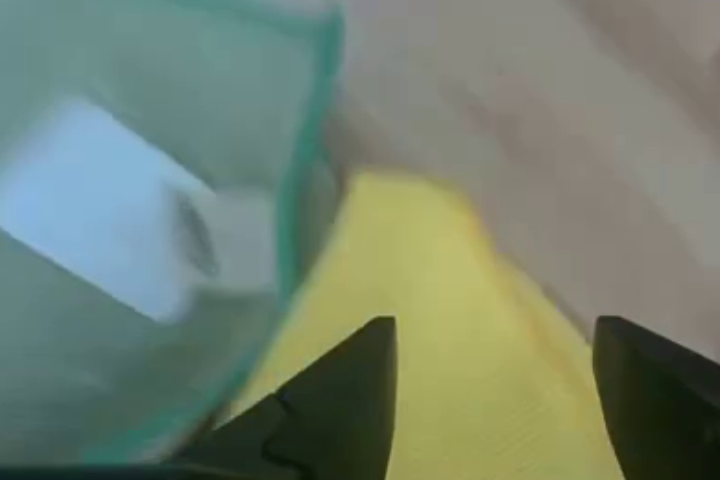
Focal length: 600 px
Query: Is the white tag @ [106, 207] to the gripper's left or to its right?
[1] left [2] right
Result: 1
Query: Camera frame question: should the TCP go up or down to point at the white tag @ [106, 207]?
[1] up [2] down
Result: 1
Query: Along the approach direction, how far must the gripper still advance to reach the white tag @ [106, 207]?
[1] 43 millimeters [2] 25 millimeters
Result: 1
